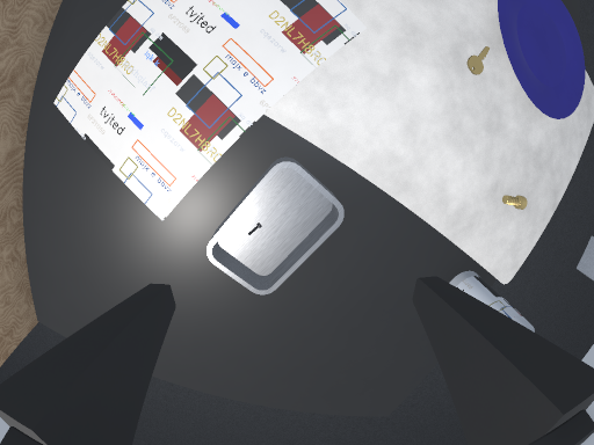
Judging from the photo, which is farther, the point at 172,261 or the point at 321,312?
the point at 321,312

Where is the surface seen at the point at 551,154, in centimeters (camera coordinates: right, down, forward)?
(37.8, -10.1, 28.4)

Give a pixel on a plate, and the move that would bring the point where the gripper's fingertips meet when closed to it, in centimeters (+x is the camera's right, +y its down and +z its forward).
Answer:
(544, 53), offset (34.7, -26.0, 14.1)

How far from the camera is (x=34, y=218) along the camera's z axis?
266mm

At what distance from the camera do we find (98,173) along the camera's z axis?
10.15 inches

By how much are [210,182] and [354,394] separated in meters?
0.41

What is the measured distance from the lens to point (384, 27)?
22.7 cm

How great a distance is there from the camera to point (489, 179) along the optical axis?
29.1cm

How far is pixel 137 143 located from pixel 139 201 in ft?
0.21

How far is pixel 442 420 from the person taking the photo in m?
1.83

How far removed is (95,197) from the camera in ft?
0.88

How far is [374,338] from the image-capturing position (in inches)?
14.28

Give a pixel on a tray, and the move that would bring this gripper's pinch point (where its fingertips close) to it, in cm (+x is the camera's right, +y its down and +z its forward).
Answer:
[281,231], offset (-1.5, -1.5, 20.6)

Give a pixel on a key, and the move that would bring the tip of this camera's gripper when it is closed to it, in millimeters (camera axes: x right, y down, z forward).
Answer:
[477,61], offset (209, -209, 151)

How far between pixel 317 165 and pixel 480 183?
0.685 ft

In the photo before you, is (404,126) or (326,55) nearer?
(326,55)

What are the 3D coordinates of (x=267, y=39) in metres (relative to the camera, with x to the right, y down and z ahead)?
(-0.028, -0.175, 0.228)

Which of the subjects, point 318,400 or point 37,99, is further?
point 318,400

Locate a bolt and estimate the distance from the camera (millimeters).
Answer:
(515,201), 289 millimeters

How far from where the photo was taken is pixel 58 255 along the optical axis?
0.29m

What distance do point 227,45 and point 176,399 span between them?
6.355 feet
